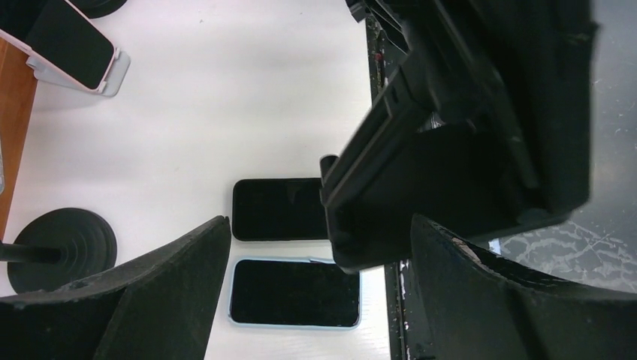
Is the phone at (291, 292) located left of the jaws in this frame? yes
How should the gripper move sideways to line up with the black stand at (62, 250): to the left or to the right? left
